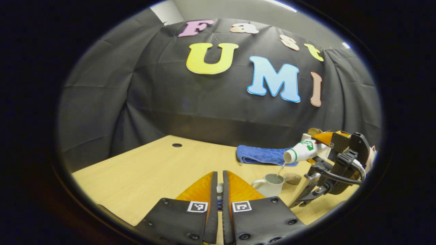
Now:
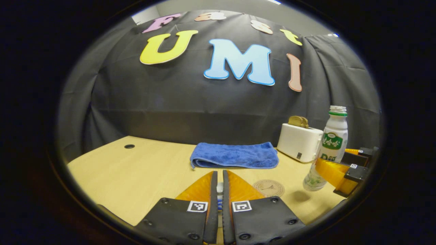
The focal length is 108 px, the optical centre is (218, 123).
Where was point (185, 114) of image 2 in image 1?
[230, 121]
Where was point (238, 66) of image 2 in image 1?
[274, 85]
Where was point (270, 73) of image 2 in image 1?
[298, 91]
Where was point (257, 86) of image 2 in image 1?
[286, 102]
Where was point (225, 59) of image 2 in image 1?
[264, 77]
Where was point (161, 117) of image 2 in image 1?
[208, 122]
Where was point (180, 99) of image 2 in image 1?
[226, 108]
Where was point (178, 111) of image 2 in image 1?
[224, 118]
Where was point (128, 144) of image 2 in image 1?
[175, 142]
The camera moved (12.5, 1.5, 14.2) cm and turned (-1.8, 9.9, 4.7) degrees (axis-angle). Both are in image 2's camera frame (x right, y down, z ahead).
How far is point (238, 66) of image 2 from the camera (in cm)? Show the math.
In image 1: (274, 85)
Lens distortion: too large to triangulate
Depth ≈ 51.4 cm
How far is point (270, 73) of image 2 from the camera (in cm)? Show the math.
In image 1: (298, 91)
Lens distortion: too large to triangulate
Depth ≈ 53.1 cm
